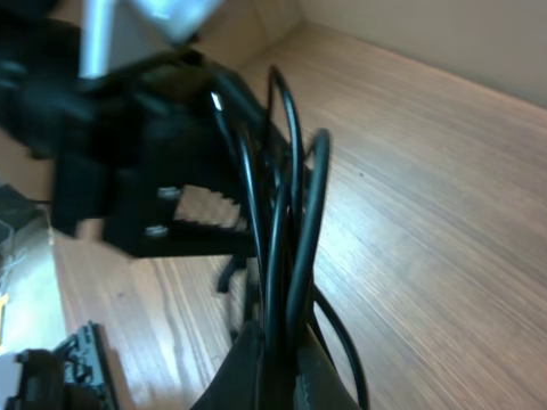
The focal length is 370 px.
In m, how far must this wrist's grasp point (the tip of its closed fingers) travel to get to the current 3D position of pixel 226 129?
0.089

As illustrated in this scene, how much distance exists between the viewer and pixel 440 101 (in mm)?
606

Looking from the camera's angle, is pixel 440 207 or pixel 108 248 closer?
pixel 440 207

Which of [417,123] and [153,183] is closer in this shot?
[153,183]

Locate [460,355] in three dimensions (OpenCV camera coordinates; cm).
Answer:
(20.2, 16.2, 39.1)

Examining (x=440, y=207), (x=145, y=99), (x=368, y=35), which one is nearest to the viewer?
(x=145, y=99)

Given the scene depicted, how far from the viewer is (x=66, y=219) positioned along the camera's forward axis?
145mm

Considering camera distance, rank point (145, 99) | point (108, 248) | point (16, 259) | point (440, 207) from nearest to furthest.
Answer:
point (145, 99) < point (440, 207) < point (108, 248) < point (16, 259)

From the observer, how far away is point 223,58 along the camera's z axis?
2.944 ft

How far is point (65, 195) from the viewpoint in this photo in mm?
142

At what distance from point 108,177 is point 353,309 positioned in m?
0.389

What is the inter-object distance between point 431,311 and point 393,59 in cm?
50.1

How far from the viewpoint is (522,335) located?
380mm

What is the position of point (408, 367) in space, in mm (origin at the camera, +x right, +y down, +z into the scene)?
(149, 179, 404)

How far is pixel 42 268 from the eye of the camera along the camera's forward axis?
2.048 m

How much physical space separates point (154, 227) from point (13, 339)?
2.151 m

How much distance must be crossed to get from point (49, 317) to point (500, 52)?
205.8 cm

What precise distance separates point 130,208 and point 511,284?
16.87 inches

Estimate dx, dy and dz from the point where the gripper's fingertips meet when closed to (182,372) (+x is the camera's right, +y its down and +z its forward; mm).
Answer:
(-124, 194, 409)

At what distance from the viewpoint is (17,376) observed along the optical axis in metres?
0.395

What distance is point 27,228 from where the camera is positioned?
2324 millimetres

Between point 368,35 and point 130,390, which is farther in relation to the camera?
point 368,35

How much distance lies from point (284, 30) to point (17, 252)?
2.155 metres

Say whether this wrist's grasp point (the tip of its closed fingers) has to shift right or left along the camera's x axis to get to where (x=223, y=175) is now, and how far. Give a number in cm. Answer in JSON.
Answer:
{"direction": "left", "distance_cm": 2.2}

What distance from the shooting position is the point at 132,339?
22.35 inches

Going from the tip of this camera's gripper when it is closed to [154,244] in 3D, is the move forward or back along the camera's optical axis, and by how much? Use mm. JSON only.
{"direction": "forward", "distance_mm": 63}

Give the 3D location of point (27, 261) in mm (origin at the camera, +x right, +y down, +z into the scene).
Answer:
(-1412, 325, 2137)
